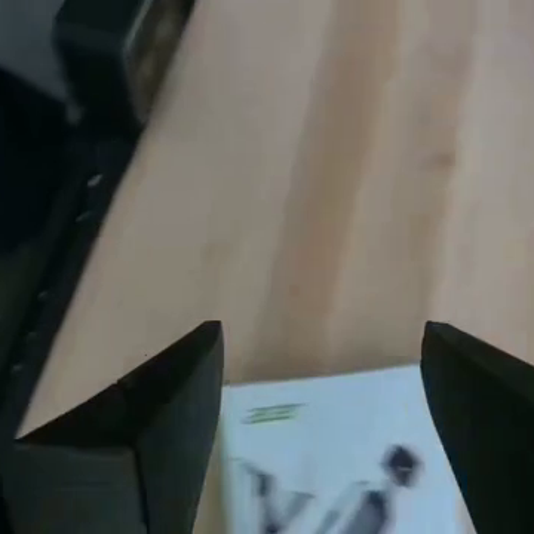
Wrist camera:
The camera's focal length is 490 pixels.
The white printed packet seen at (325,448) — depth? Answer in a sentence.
The camera is 16.8 centimeters from the white printed packet seen at (325,448).

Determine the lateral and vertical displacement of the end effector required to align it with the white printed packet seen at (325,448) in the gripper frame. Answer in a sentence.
To line the gripper up with the white printed packet seen at (325,448) in its own frame, it should move 0.3 centimeters to the right and 6.2 centimeters down.

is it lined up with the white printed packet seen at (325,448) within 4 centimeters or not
no

